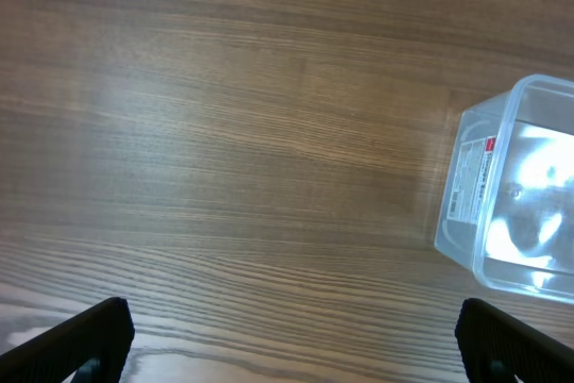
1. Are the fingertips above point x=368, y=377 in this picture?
Yes.
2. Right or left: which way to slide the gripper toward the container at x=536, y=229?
Should be right.
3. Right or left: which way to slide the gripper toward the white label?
Should be right.
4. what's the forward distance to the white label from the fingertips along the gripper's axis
Looks like 24.4 cm.
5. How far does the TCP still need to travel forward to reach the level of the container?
Close to 26.9 cm.
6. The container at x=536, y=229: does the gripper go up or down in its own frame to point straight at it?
It's down.
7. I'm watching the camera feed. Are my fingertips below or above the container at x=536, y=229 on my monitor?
In the 2D image, the fingertips are below the container at x=536, y=229.
